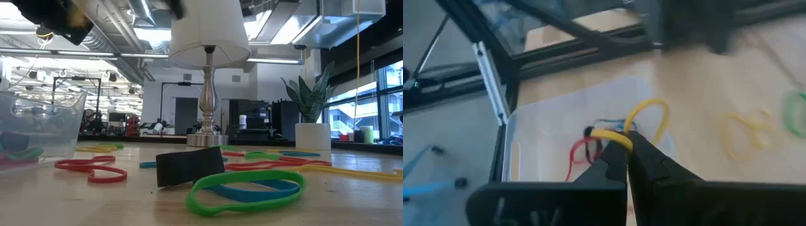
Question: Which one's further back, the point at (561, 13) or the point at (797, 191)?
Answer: The point at (561, 13).

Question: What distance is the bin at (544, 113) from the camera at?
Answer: 0.377 m.

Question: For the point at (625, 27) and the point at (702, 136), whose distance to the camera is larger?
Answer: The point at (625, 27).

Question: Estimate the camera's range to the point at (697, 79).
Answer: 0.359 m.

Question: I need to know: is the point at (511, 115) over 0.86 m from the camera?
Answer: No.

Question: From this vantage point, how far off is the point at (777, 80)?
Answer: 0.329 m.

